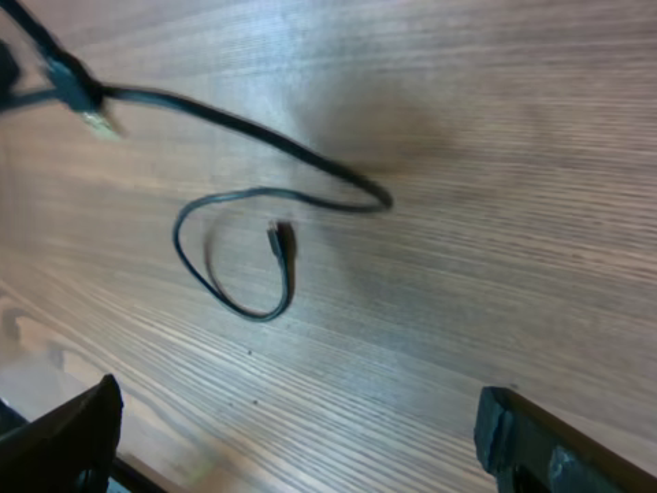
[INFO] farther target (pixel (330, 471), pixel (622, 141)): Pixel (330, 471)
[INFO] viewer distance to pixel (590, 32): 21.4cm
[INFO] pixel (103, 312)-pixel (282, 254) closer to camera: Pixel (282, 254)
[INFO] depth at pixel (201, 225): 37.8cm
